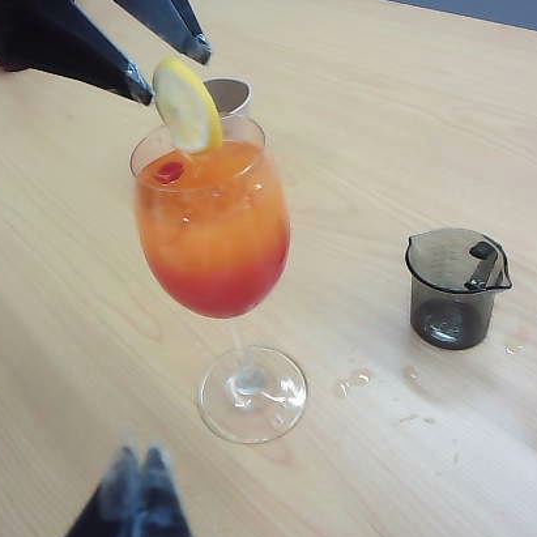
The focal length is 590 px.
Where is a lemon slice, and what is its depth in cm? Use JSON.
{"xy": [186, 106], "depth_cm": 28.9}
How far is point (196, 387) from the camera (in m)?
0.41
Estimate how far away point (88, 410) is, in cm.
41.9
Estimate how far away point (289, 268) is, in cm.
48.5
